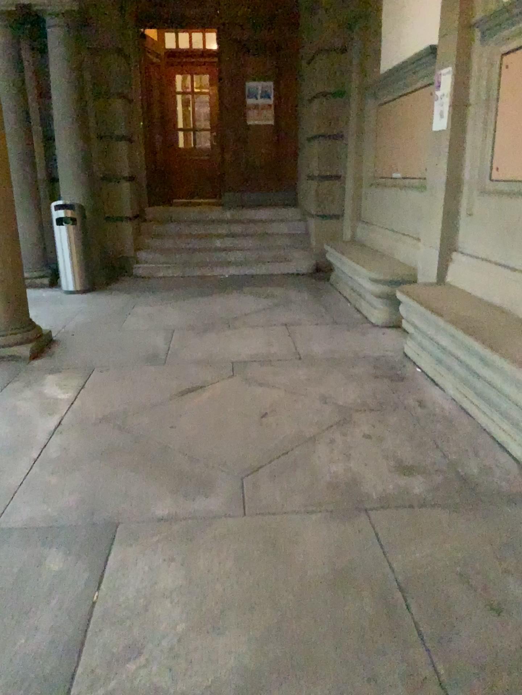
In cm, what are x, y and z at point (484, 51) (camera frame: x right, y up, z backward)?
(147, 190, -380)

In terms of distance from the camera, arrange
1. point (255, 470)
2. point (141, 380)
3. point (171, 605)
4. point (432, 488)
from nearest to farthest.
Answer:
1. point (171, 605)
2. point (432, 488)
3. point (255, 470)
4. point (141, 380)

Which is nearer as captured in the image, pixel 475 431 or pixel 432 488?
pixel 432 488

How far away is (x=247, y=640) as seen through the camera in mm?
1674

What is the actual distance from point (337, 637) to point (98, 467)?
1.43 meters

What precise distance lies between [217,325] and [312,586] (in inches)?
125

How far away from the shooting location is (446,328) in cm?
330

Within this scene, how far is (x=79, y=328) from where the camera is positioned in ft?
15.9

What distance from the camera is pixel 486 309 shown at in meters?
3.29

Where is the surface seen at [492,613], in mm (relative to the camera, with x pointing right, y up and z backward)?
(711, -839, -1771)

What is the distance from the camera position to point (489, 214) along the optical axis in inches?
150

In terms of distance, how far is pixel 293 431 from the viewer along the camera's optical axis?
9.88 ft

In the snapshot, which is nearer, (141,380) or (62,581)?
(62,581)

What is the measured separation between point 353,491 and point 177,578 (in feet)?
2.80

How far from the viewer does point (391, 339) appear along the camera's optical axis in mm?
4527

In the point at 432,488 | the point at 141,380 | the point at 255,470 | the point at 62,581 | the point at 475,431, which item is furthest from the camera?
the point at 141,380

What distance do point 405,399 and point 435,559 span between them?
1.44 m

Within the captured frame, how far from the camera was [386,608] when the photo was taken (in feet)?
5.87

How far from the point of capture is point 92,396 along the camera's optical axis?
3.51 meters

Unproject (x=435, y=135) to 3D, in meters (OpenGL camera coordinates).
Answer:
(1.32, 1.55, -4.38)

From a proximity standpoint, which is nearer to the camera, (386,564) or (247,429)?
(386,564)

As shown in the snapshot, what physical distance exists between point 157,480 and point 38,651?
0.96 meters

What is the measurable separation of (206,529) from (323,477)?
0.60 metres
